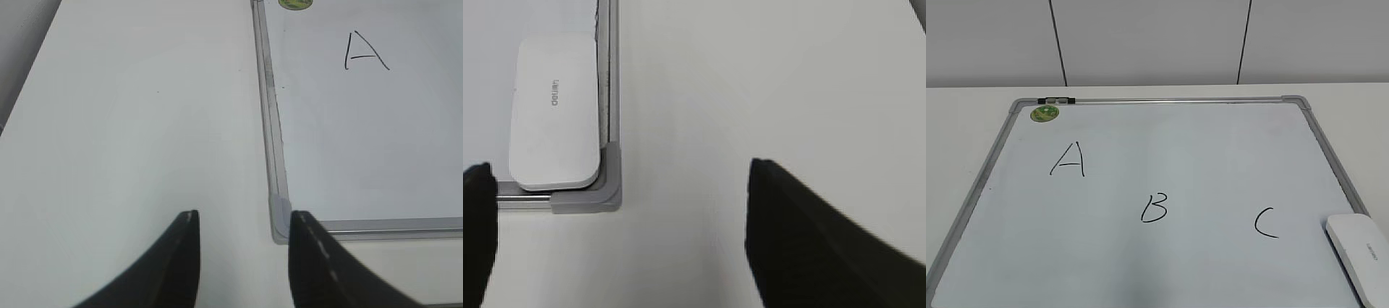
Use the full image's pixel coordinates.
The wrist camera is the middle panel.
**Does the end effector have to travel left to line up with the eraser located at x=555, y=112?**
Yes

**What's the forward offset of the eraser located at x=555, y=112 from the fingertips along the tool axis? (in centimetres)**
Only counting the approach direction, the eraser located at x=555, y=112 is forward of the fingertip plane by 22.4 centimetres.

